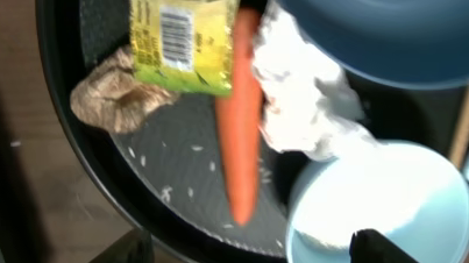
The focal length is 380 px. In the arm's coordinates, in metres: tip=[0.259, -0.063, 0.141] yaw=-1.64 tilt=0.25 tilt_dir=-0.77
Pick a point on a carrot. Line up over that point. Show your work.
Carrot: pixel (237, 107)
Where the gripper would land: (217, 114)
Offset right in the image ≈ 0.012 m
Offset up in the image ≈ 0.005 m
Image right, in the arm's axes = (cos(yaw), sin(yaw)) = (cos(-1.64), sin(-1.64)) = (-0.069, -0.998)
Image up, in the arm's axes = (-sin(yaw), cos(yaw)) = (0.998, -0.069)
Move = offset right * image right + offset up * image up = 0.012 * (-0.069, -0.998) + 0.005 * (0.998, -0.069) = (0.004, -0.012) m
Target = tip + move = (0.259, -0.063) + (0.004, -0.012) = (0.263, -0.075) m
Distance to move = sqrt(0.004^2 + (-0.012)^2) = 0.013 m
Already lined up (within 0.02 m)? 0.013 < 0.02, so yes
